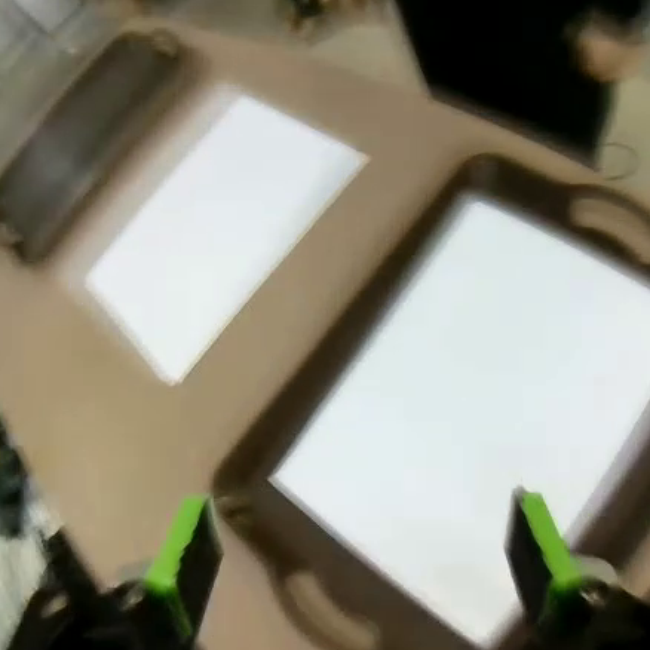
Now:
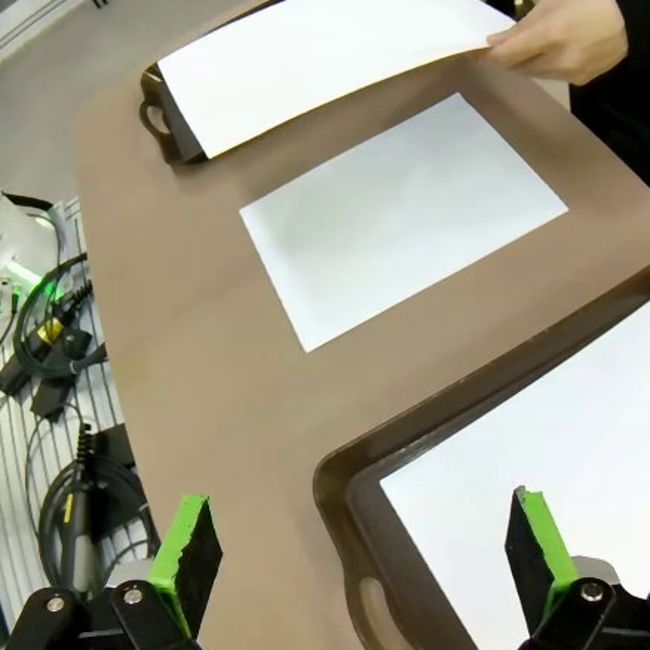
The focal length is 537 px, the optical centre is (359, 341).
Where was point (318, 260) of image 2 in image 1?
[163, 298]
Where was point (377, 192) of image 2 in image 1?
[197, 215]
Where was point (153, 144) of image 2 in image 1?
[8, 254]
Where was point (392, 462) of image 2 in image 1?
[280, 453]
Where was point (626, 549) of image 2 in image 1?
[536, 452]
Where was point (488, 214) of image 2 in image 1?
[298, 191]
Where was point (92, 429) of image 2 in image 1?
[51, 533]
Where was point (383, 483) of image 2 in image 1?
[279, 477]
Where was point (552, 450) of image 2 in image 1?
[422, 384]
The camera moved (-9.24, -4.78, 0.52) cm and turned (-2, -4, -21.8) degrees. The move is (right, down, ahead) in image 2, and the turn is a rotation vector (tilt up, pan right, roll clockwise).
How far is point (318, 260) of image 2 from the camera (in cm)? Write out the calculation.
Match in image 1: (163, 298)
Lens distortion: too large to triangulate
Depth ~ 54.6 cm
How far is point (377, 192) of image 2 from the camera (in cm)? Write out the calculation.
Match in image 1: (197, 215)
Lens distortion: too large to triangulate
Depth ~ 56.4 cm
